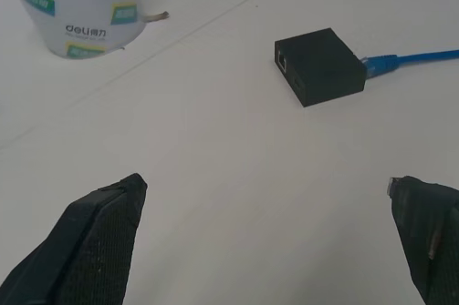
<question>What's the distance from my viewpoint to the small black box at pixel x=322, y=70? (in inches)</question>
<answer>The camera is 9.3 inches from the small black box at pixel x=322, y=70.</answer>
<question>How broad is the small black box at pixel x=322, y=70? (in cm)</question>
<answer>About 4.9 centimeters.</answer>
